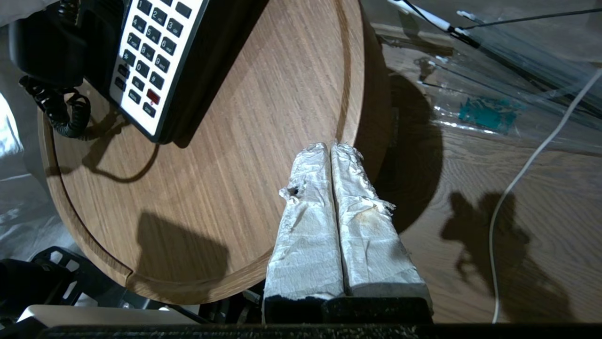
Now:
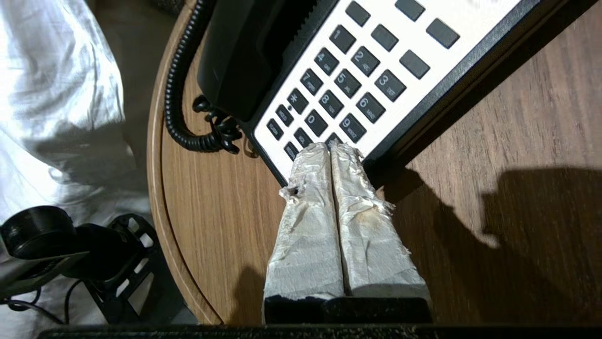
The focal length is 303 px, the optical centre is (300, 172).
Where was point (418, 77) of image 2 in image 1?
[187, 17]
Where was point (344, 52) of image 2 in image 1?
[147, 14]
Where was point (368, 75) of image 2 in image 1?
[162, 25]
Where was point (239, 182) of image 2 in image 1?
[119, 150]
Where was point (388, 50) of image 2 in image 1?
[169, 5]
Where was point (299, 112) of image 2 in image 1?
[131, 65]
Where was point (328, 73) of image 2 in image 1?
[142, 31]
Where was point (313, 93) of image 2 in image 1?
[136, 48]
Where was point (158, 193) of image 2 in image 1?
[58, 189]
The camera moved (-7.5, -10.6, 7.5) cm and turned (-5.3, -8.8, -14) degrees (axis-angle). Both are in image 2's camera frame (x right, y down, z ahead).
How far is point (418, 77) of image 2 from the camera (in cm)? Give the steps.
In image 1: (187, 17)
Lens distortion: small
Corrected for the turn = (187, 17) rotated by (5.3, 8.8, 14) degrees = (277, -32)
Parallax in x = 277 - 418 = -141 px
Pixels from centre = 277 - 300 = -23 px
Depth = (focal length × move right - pixels from centre × move ahead) / parallax = (303 × (-7.5) - (-23) × 7.5) / (-141) = (-2272.5 - (-172.5)) / (-141) = -2100 / (-141) = 14.9 cm
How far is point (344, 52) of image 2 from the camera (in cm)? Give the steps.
In image 1: (147, 14)
Lens distortion: small
Corrected for the turn = (147, 14) rotated by (5.3, 8.8, 14) degrees = (239, -41)
Parallax in x = 239 - 344 = -105 px
Pixels from centre = 239 - 300 = -61 px
Depth = (focal length × move right - pixels from centre × move ahead) / parallax = (303 × (-7.5) - (-61) × 7.5) / (-105) = (-2272.5 - (-457.5)) / (-105) = -1815 / (-105) = 17.3 cm
